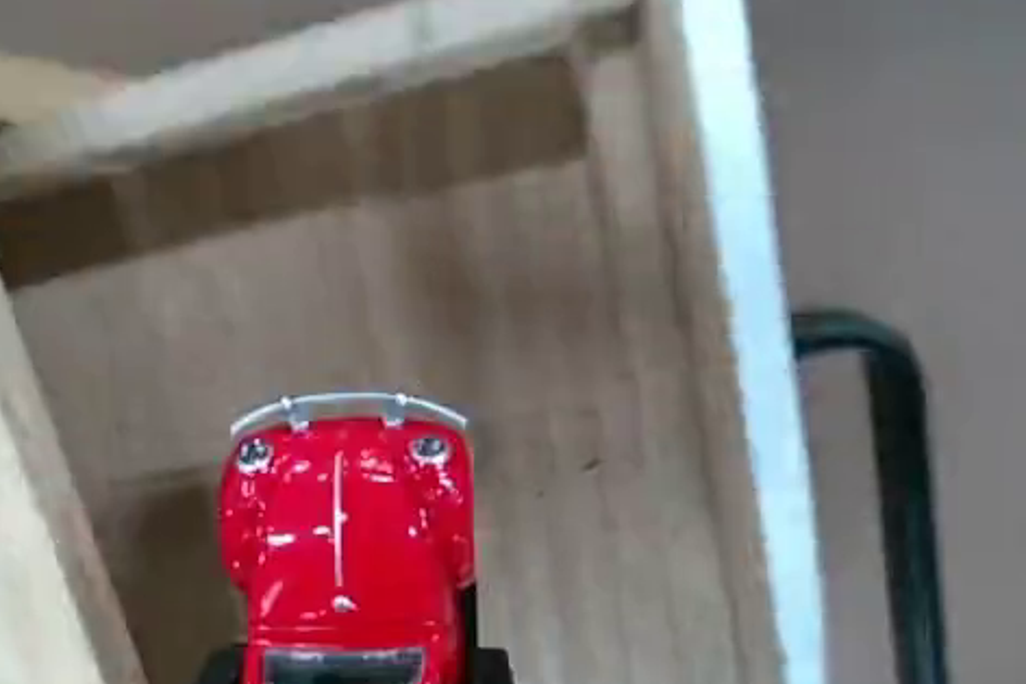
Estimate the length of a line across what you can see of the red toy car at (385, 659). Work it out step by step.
Physical size: about 3.3 cm
Edges: (246, 659), (464, 659)
Apparent size = 464 - 246 = 218 px
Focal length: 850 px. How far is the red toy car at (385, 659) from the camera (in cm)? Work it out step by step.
Distance from the camera = focal length * physical size / apparent size = 850 * 3.3 / 218 = 12.9 cm
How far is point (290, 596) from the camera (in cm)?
13.1
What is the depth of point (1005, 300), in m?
0.303
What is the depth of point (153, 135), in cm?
15.4
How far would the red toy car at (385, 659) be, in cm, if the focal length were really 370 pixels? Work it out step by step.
Distance from the camera = focal length * physical size / apparent size = 370 * 3.3 / 218 = 5.6 cm
